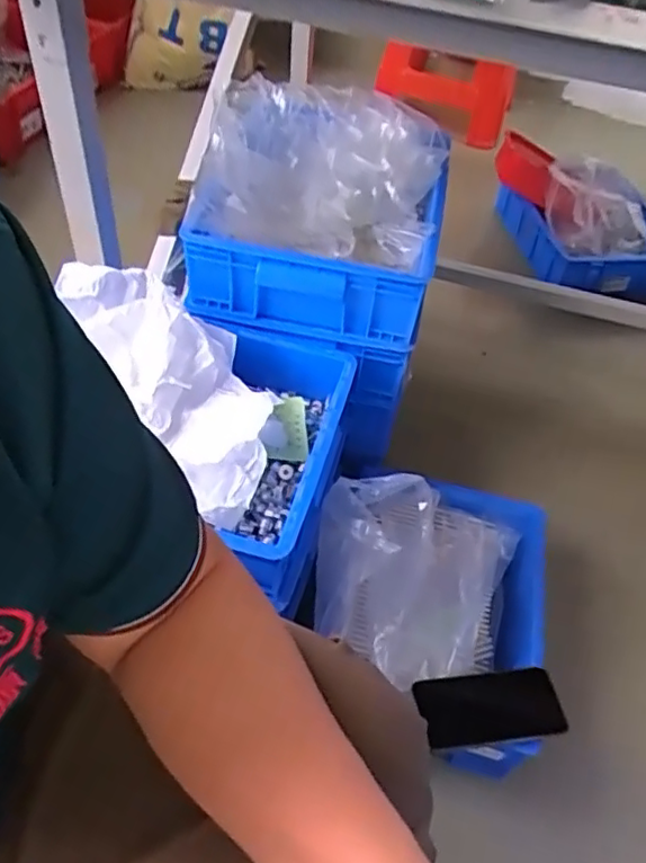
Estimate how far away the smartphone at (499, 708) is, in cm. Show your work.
Edge pixels: (422, 717), (559, 699)
True size across the line of sight ≈ 15.2 cm
Apparent size = √((559 − 422)² + (717 − 699)²) = 138 px
Focal length ≈ 660 px
Distance = focal length × true size / apparent size = 660 × 15.2 / 138 = 72.7 cm
